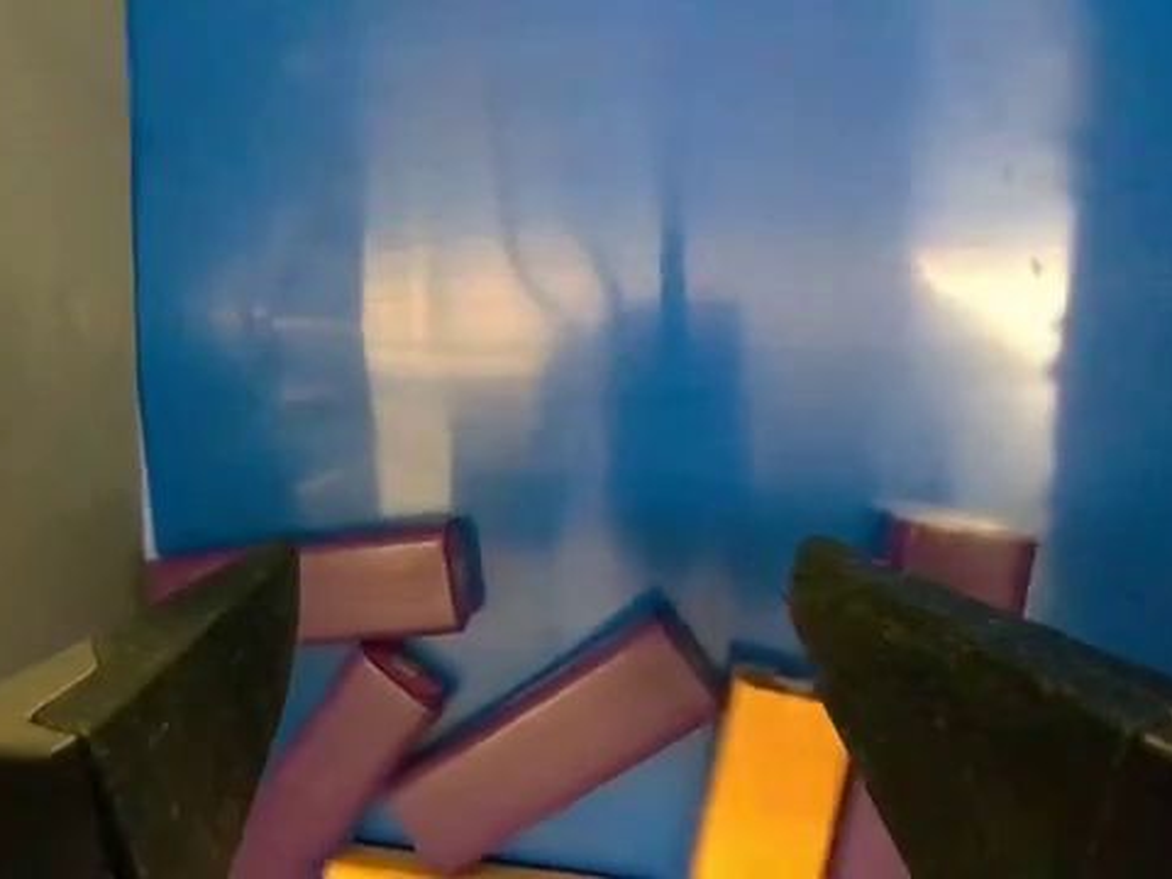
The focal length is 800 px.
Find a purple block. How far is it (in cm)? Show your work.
Location: (631, 697)
Opposite edges: (409, 831), (699, 655)
Size in pixels = sqrt((699 - 409)**2 + (831 - 655)**2) = 339 px
Real size ~ 7.7 cm
Distance = focal length * real size / size in pixels = 800 * 7.7 / 339 = 18.2 cm
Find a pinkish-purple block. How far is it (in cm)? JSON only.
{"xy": [391, 589], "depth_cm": 17.8}
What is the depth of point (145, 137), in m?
0.189
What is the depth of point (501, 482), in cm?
18.3
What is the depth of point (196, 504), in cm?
19.8
